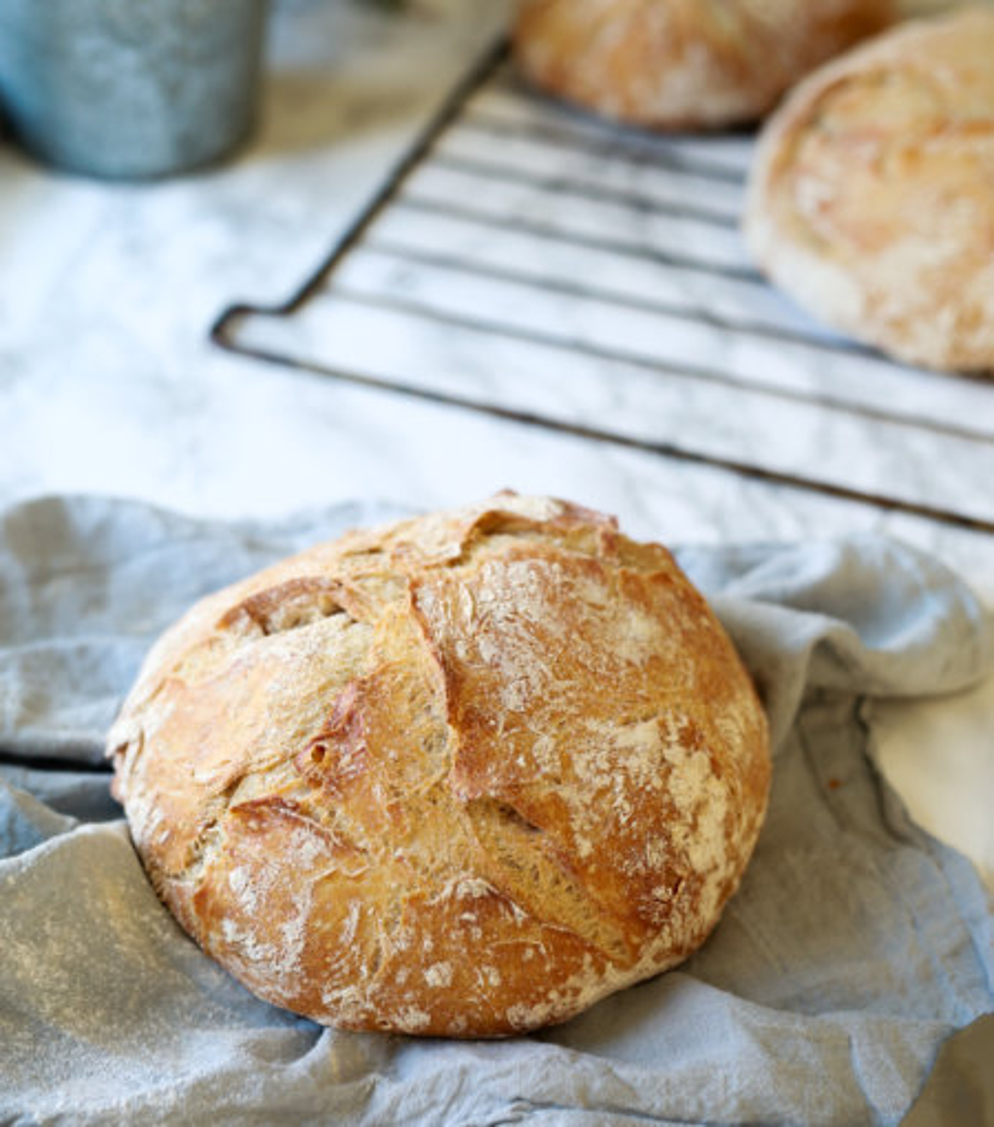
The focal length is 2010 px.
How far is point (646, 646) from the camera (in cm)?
61.5
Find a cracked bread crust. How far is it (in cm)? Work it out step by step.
Position in the image: (447, 772)
Edge pixels: (122, 798), (765, 739)
Span in pixels = sqrt((765 - 122)^2 + (798 - 739)^2) = 646 px
Physical span: about 19.0 cm
Distance = focal length * physical span / span in pixels = 2010 * 19.0 / 646 = 59.1 cm
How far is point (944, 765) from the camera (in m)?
0.72
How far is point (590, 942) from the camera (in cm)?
58.0
